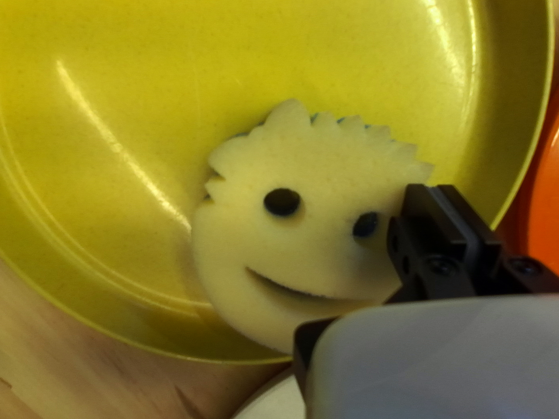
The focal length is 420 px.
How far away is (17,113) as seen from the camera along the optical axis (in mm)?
179

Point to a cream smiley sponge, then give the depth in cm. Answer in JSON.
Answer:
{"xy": [310, 171], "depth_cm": 15.9}

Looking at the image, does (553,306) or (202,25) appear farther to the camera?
(202,25)

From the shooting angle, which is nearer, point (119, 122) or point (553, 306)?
point (553, 306)

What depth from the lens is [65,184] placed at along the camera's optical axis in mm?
188

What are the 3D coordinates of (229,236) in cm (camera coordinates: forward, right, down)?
(16.7, -2.0, 1.1)

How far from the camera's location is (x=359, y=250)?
0.164m

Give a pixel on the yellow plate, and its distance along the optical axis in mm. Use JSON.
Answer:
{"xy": [124, 70], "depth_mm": 180}

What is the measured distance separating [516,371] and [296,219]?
105mm

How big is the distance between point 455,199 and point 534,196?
72 mm

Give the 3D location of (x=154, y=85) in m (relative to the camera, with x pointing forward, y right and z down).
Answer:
(0.183, -0.055, -0.055)

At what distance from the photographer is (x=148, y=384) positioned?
22.0cm

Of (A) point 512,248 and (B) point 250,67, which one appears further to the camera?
(A) point 512,248

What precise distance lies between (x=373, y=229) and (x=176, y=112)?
0.330 ft

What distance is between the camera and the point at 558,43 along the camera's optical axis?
196 millimetres

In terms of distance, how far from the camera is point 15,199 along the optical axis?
7.23 inches

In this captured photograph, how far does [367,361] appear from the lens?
7.0 centimetres

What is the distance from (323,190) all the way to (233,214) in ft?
0.121

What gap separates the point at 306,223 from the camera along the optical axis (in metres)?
0.164
